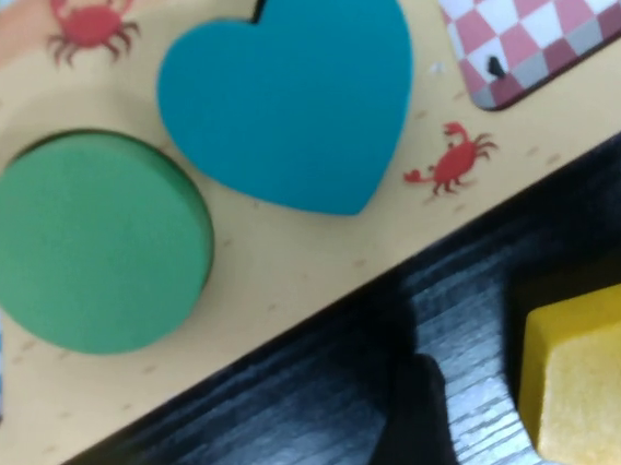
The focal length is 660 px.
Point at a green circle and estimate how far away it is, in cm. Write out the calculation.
Location: (96, 255)
Opposite edges: (103, 131), (103, 353)
Size in pixels = 353 - 131 = 222 px
Real size ~ 3.4 cm
Distance from the camera = focal length * real size / size in pixels = 660 * 3.4 / 222 = 10.1 cm
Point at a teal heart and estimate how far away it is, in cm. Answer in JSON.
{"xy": [290, 84], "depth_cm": 9.2}
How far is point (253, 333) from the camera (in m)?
0.11
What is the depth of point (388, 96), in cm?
9.2
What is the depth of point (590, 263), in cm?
11.7
